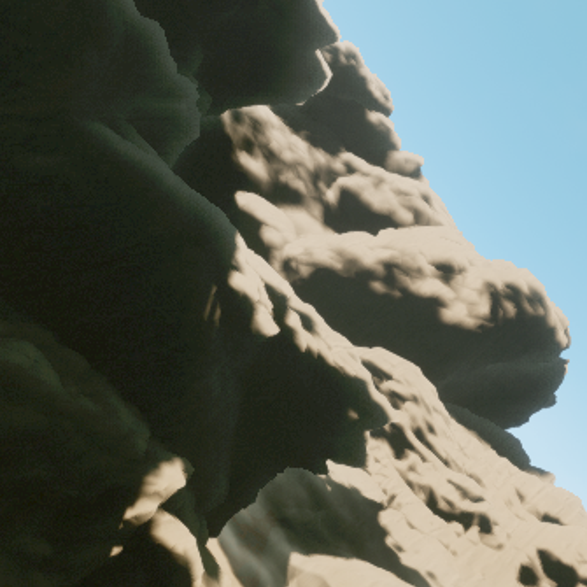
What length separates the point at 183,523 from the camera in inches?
944

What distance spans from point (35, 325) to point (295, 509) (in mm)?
38401

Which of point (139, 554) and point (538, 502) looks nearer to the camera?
point (139, 554)

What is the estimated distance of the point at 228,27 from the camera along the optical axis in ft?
164

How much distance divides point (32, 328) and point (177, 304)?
20.9ft

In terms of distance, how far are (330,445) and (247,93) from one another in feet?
122

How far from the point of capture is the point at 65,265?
79.9 ft

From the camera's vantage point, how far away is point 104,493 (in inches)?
778

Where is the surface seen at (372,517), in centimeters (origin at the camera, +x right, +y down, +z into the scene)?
(700, 2023, 4928)

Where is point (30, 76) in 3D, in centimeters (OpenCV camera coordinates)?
(-1053, -859, 2264)

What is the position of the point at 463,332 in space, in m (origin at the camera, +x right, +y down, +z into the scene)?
(23.96, 5.77, 80.02)

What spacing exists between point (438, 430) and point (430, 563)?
19.9 metres

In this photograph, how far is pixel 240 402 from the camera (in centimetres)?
3218

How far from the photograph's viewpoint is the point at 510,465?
67994 millimetres

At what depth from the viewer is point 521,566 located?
48993 millimetres

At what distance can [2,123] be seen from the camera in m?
24.4

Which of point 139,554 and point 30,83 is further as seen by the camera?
point 30,83

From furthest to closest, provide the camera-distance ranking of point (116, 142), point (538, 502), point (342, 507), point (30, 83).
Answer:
point (538, 502) > point (342, 507) > point (116, 142) > point (30, 83)

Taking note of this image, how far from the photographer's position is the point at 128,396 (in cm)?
2500

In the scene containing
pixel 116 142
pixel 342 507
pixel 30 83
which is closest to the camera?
pixel 30 83

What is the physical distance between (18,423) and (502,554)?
4506 centimetres

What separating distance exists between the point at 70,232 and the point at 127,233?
262cm
